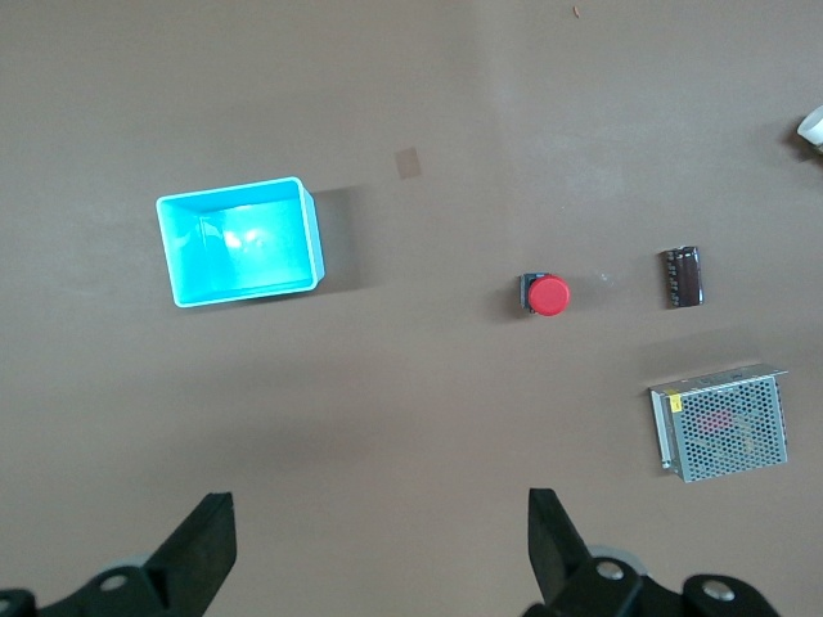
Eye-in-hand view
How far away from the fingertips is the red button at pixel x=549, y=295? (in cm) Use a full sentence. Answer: The gap between the jaw tips and the red button at pixel x=549, y=295 is about 34.4 cm.
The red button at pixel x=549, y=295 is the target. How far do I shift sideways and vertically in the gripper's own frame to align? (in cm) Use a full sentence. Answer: In the gripper's frame, pointing the fingers straight at the red button at pixel x=549, y=295 calls for a shift of 13.6 cm right and 5.3 cm up.
